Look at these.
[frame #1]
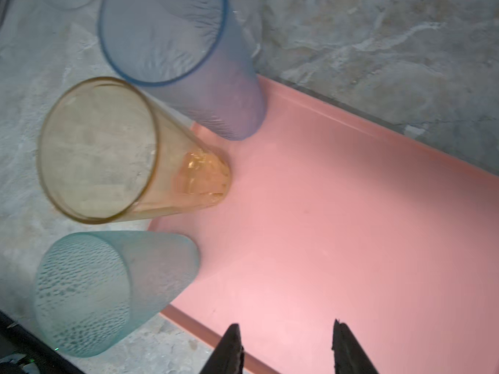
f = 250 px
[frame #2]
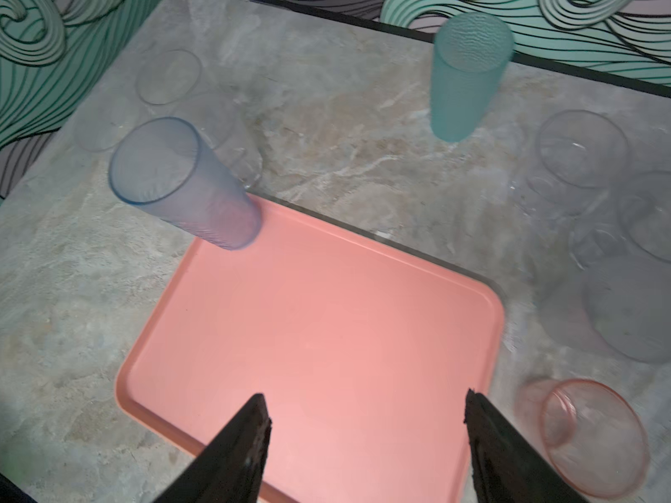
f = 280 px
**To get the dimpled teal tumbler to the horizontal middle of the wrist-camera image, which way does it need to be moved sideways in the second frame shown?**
Left.

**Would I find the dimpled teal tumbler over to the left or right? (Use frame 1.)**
Left.

